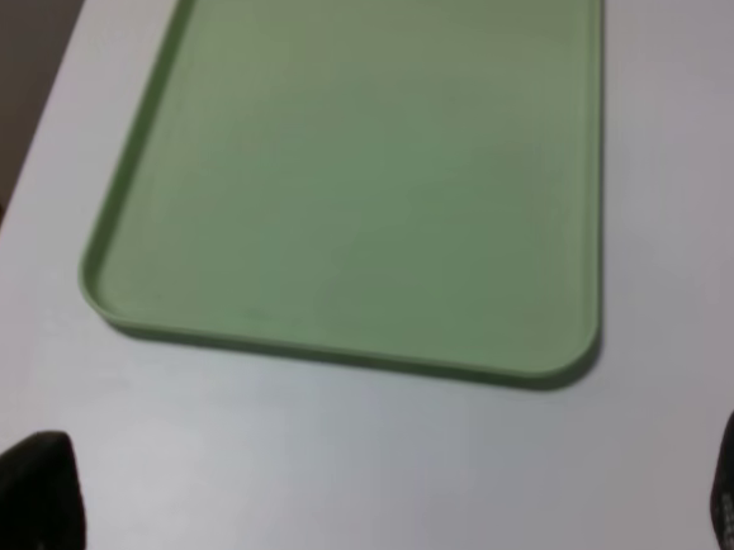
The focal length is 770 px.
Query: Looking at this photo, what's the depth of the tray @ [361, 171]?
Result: about 44.5 centimeters
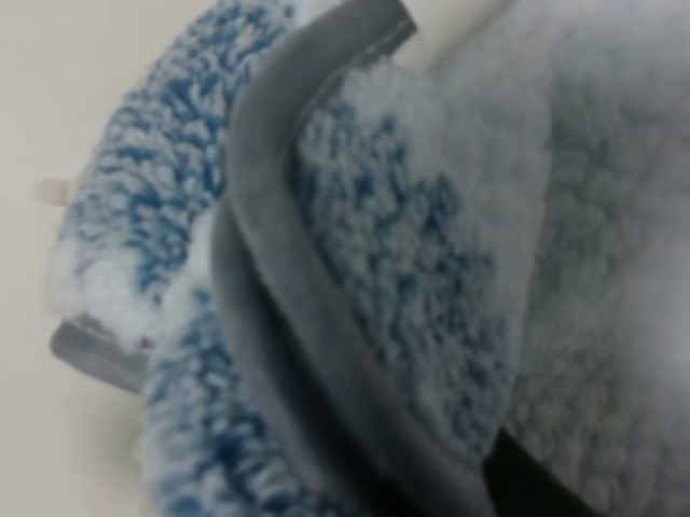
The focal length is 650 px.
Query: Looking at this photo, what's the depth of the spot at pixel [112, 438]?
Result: about 14.9 centimeters
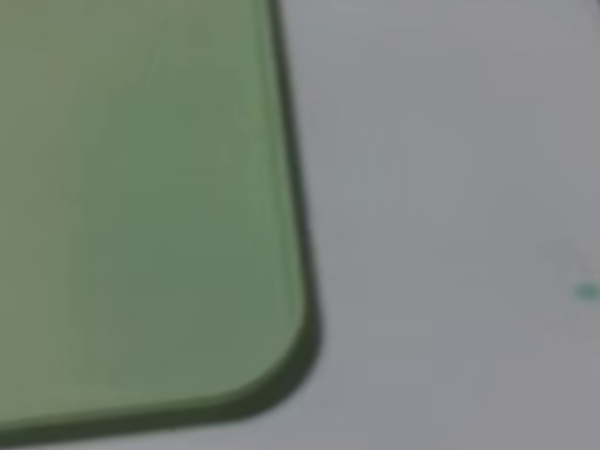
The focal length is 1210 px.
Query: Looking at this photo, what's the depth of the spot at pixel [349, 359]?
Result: about 39.5 centimeters
